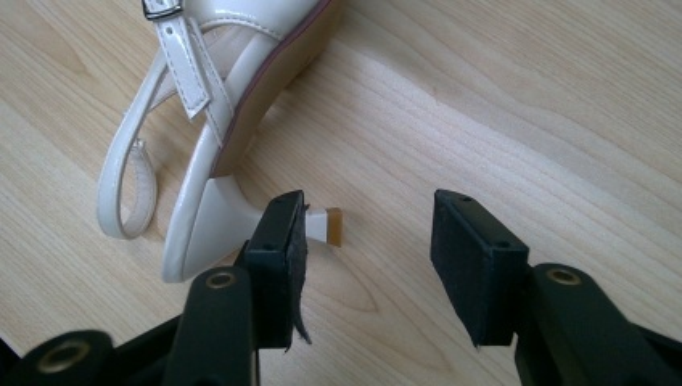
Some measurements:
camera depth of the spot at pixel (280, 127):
17.6 centimeters
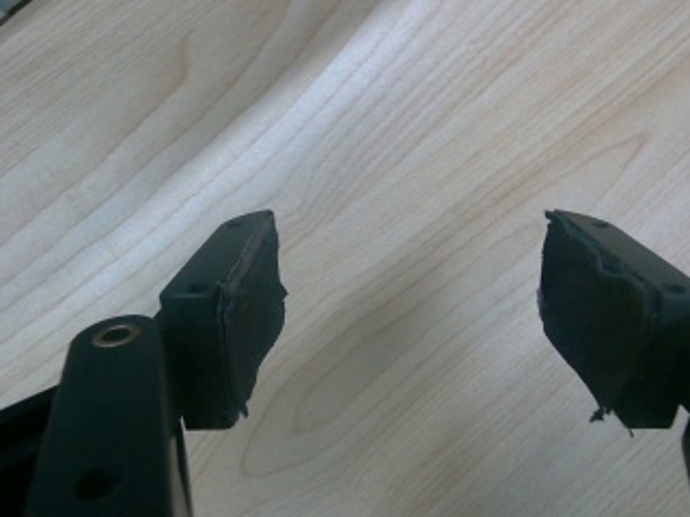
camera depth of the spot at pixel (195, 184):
16.3 centimeters
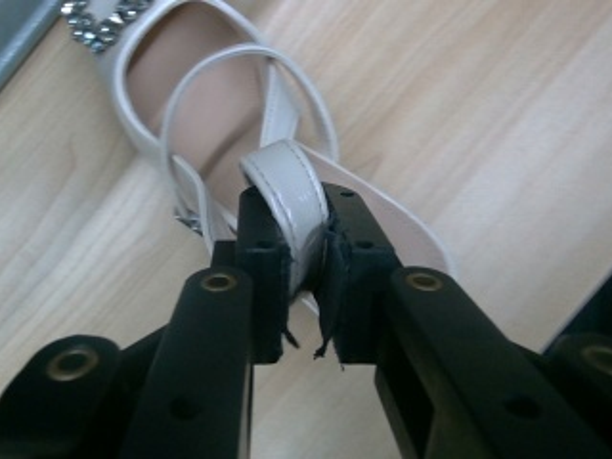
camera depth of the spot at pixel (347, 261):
8.6 centimeters
